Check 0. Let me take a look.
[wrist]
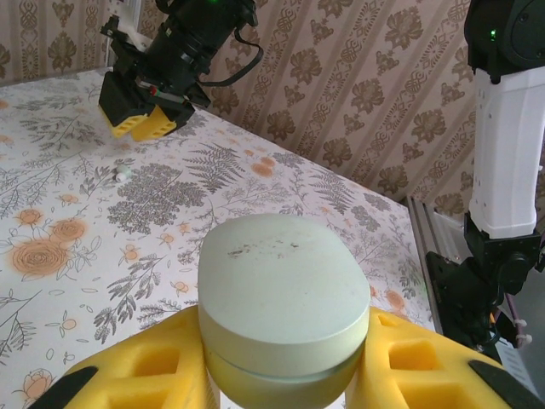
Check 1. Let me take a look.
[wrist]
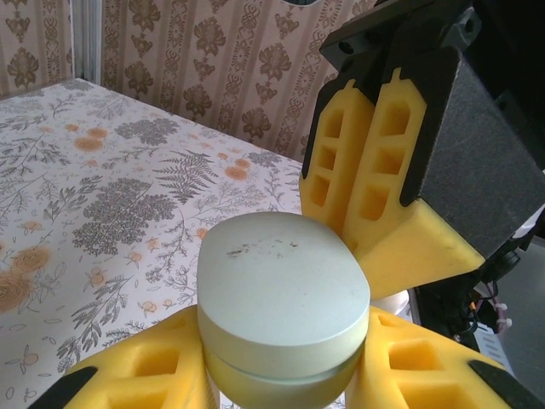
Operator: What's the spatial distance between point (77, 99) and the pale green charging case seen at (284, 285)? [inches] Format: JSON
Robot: {"value_in": 27.6}
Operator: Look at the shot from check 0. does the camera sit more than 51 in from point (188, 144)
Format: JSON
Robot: {"value": false}
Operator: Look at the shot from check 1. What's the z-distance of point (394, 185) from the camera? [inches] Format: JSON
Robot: {"value_in": 3.4}
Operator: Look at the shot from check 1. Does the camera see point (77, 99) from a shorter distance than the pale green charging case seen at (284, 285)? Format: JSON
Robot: {"value": false}
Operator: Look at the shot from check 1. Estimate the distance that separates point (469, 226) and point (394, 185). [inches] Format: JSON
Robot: {"value_in": 0.9}
